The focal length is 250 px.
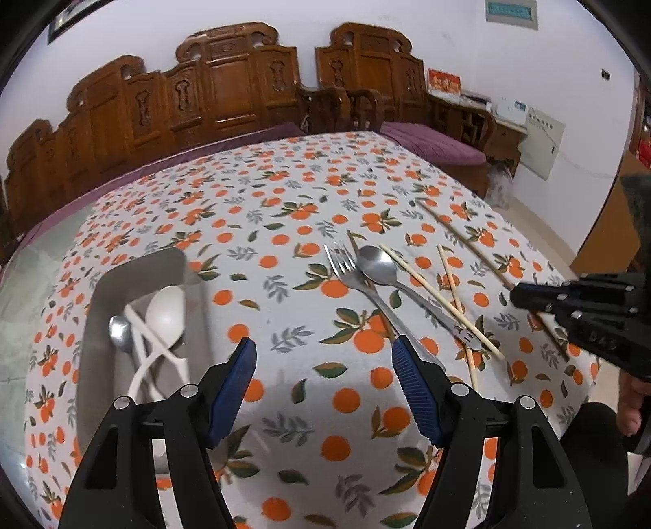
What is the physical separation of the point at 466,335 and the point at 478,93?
6.394ft

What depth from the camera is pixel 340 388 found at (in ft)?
0.61

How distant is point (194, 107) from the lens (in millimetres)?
892

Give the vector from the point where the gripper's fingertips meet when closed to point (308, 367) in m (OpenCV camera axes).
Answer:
(-0.014, 0.041, 0.069)

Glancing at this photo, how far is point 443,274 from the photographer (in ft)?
0.89

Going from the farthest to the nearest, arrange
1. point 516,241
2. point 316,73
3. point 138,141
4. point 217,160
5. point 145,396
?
point 316,73
point 138,141
point 217,160
point 516,241
point 145,396

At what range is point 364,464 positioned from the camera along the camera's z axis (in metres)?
0.14

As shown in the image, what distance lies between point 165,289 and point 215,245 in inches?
4.17

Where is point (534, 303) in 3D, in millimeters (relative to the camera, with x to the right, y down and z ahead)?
(155, 20, 136)

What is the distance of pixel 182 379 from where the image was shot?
0.18m

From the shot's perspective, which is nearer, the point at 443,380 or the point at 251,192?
the point at 443,380

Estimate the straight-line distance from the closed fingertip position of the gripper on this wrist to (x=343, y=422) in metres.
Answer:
0.09

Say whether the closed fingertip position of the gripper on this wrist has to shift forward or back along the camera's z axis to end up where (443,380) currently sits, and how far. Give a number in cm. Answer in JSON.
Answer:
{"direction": "back", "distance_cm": 5.1}

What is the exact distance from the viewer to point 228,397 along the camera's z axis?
7.8 centimetres

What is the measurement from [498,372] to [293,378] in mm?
192

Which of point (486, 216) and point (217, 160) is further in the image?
point (217, 160)

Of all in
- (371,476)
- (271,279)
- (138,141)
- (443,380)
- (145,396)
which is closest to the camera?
(443,380)

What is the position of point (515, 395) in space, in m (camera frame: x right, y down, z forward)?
(0.181, 0.113, 0.166)

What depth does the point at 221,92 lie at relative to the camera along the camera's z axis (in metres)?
0.90

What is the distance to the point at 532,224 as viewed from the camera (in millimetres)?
1258

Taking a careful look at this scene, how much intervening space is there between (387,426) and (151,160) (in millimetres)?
1389

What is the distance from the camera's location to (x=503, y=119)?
3.565ft

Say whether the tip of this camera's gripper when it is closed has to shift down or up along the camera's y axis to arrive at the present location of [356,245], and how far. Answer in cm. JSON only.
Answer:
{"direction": "up", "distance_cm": 7.2}

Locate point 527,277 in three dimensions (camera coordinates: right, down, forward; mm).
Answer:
(288, 1, 269)

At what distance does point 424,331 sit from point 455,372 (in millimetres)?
51

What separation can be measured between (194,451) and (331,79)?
1481 mm

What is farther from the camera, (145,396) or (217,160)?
(217,160)
